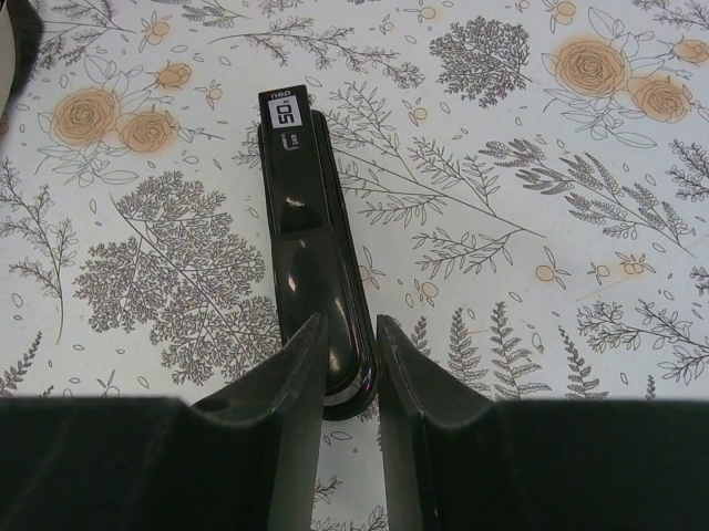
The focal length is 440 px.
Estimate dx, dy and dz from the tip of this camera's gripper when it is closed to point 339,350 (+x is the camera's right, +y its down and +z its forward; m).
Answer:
(-0.004, 0.010, 0.012)

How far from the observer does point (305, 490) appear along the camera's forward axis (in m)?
0.094

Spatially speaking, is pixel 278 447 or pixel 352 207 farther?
pixel 352 207

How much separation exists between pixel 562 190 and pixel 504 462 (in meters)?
0.214

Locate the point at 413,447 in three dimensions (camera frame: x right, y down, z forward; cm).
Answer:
(0.8, 2.5, 6.1)

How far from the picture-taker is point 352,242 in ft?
0.665

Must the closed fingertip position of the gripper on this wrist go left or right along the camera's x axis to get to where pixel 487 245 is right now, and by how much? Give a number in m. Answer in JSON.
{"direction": "right", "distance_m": 0.067}

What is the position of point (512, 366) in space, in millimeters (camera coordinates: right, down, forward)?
(71, 43, 196)

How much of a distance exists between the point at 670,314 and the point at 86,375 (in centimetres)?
27.4

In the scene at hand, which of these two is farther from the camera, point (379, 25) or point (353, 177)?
point (379, 25)

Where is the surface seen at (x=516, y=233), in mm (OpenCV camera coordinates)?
(80, -18, 214)

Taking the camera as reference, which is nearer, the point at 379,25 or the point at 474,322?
the point at 474,322

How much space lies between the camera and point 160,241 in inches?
8.75

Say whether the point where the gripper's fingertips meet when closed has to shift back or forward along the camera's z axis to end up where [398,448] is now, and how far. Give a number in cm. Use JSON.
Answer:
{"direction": "back", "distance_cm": 6.5}

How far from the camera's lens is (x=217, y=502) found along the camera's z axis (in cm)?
4.7

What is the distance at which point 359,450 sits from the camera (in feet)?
0.618

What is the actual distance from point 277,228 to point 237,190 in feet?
0.198

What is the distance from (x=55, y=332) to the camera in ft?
0.691

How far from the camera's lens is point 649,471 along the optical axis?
30 millimetres

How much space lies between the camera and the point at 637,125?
22.9 cm

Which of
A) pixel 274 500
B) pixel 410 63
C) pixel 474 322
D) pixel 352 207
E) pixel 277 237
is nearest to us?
pixel 274 500

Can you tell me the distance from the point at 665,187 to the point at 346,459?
205 millimetres

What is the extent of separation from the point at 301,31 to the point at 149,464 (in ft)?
0.908

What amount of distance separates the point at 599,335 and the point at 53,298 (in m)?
0.264

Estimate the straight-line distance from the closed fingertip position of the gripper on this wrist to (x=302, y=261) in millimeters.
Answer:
39

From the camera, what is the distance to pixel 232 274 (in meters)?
0.215

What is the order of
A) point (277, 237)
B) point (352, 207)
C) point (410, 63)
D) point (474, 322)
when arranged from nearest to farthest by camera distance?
point (277, 237)
point (474, 322)
point (352, 207)
point (410, 63)
